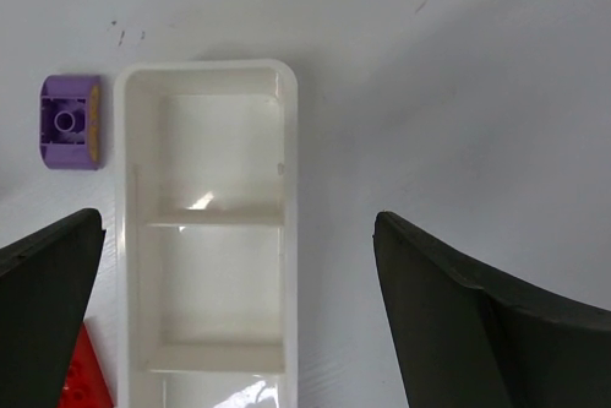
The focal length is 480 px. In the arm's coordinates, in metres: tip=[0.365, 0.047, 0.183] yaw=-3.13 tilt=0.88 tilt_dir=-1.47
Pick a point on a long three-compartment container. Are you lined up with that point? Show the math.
Long three-compartment container: pixel (288, 239)
Spot straight below the gripper: (272, 191)
Gap right in the image ≈ 0.012 m
Gap up in the image ≈ -0.023 m
Image right, in the arm's axes = (cos(yaw), sin(yaw)) = (cos(-3.13), sin(-3.13)) = (-1.000, -0.012)
Image up, in the arm's axes = (-sin(yaw), cos(yaw)) = (0.012, -1.000)
Move = gap right * image right + gap up * image up = 0.012 * (-1.000, -0.012) + (-0.023) * (0.012, -1.000) = (-0.012, 0.023) m
Goal = tip + move = (0.365, 0.047) + (-0.012, 0.023) = (0.353, 0.070) m
Distance to move = sqrt((-0.012)^2 + 0.023^2) = 0.026 m
Lined up (within 0.02 m)? 0.026 >= 0.02, so no
